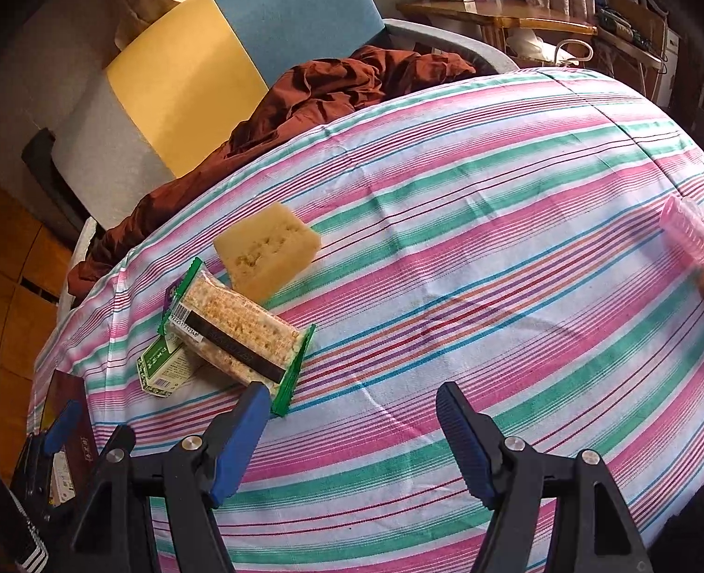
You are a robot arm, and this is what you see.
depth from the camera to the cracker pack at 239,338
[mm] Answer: Estimated at 166 mm.
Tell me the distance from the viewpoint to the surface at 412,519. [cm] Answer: Roughly 11.4 cm.
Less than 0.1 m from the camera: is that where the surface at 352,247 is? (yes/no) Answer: no
